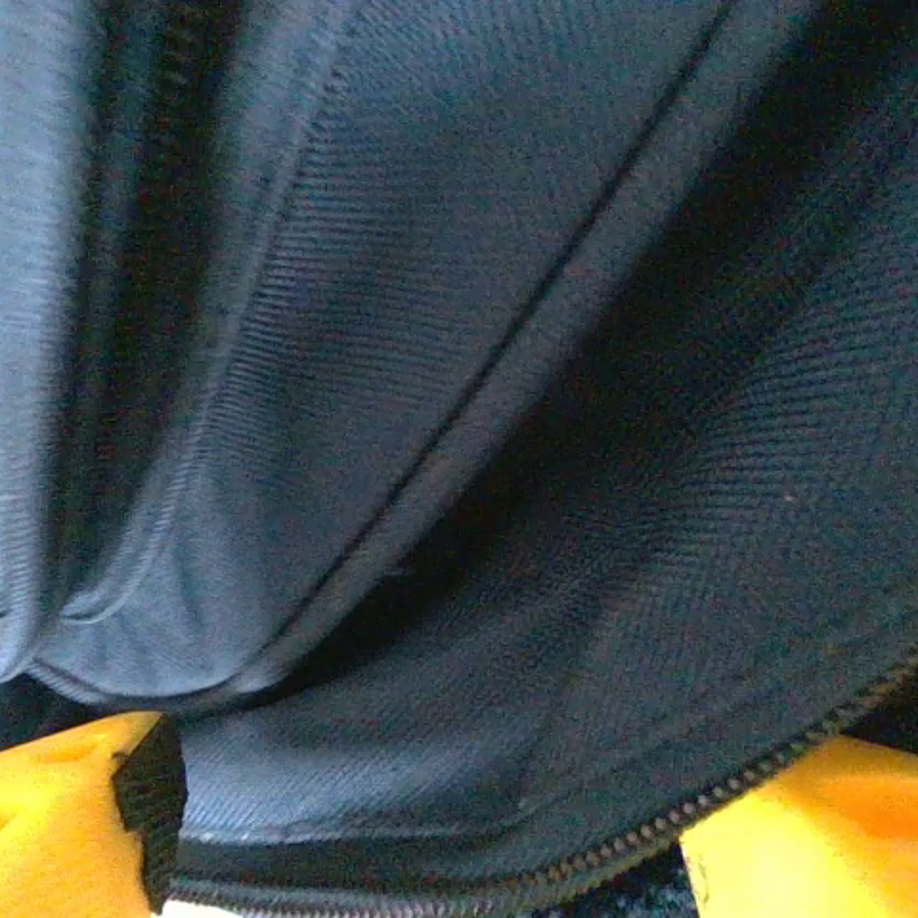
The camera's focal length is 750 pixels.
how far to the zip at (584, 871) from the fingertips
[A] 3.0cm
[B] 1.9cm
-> A
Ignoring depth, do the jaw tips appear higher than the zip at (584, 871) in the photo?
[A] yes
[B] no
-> A
